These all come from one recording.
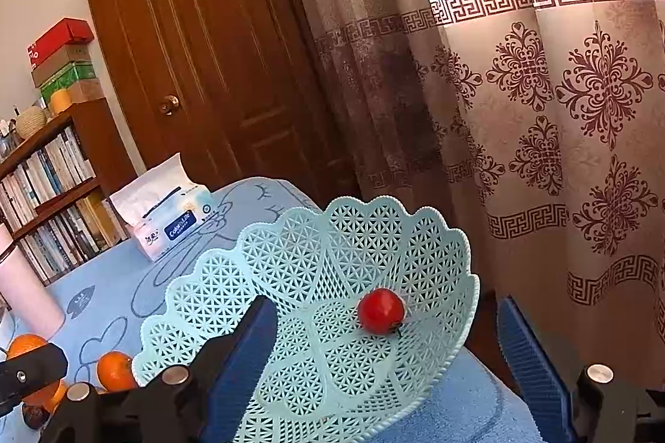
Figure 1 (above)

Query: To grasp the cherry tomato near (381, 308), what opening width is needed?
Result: Around 3.1 centimeters
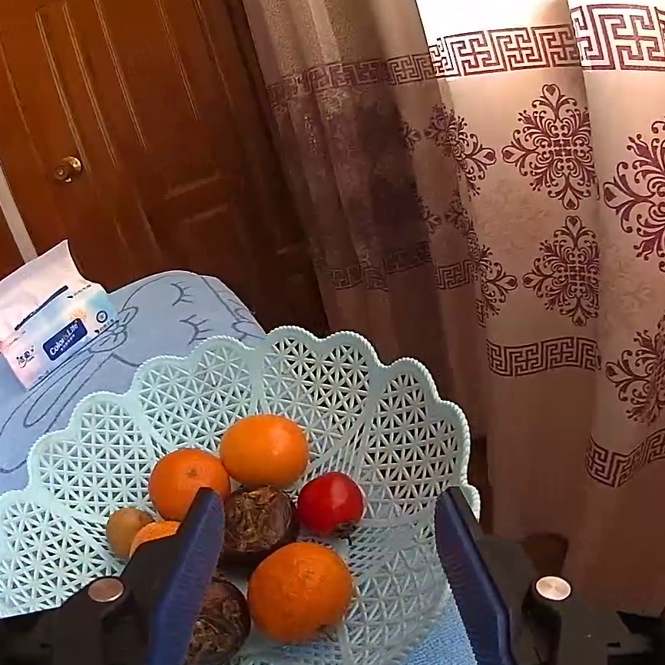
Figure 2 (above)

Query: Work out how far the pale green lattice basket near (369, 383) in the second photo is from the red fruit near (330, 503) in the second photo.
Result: Around 6.3 centimeters
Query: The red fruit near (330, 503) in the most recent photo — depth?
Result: Around 19.3 centimeters
